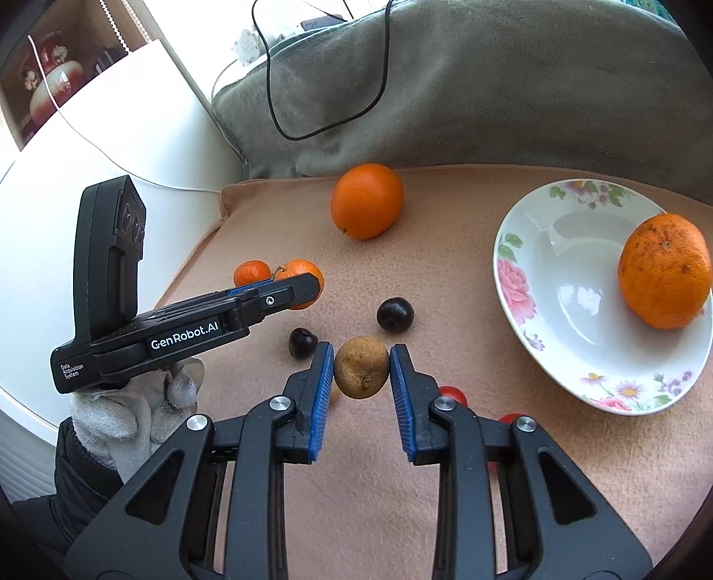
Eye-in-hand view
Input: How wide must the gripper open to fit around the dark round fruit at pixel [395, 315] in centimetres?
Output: Just about 2.5 cm.
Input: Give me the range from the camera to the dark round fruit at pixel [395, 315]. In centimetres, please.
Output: It's about 17.7 cm away.
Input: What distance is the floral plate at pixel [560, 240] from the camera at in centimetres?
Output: I'd estimate 16.0 cm.
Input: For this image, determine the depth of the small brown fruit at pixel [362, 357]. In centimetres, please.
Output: Approximately 11.0 cm.
